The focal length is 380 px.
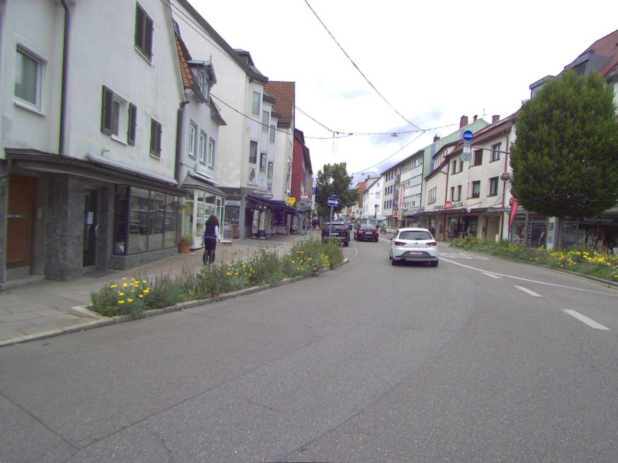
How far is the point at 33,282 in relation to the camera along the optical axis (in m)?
7.67

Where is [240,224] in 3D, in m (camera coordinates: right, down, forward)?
(-4.47, -0.43, 24.71)

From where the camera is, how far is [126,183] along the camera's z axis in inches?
412

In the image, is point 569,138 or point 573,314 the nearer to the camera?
point 573,314

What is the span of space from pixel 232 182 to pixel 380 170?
59.8 meters

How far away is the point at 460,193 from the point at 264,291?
35282mm

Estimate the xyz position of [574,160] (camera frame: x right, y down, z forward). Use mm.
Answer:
(11377, -2931, 16593)

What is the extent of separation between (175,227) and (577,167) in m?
17.4

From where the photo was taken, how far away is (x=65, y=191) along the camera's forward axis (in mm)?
8485

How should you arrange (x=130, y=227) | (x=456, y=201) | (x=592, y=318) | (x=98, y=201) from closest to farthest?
(x=592, y=318)
(x=98, y=201)
(x=130, y=227)
(x=456, y=201)

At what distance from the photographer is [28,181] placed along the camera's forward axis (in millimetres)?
8267

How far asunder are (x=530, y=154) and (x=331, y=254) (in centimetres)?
1111

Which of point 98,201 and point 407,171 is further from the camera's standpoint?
point 407,171

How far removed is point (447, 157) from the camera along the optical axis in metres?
43.1

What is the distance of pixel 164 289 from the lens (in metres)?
6.94

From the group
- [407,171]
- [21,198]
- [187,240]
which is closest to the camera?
[21,198]

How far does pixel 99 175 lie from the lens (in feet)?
31.9

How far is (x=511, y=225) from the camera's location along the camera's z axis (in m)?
30.5

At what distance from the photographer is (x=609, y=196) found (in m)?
21.3

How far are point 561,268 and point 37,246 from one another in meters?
16.4

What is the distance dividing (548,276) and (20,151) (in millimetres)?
13979

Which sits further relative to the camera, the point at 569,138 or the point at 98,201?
the point at 569,138

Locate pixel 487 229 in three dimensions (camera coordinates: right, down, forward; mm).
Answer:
(16130, -132, 34811)
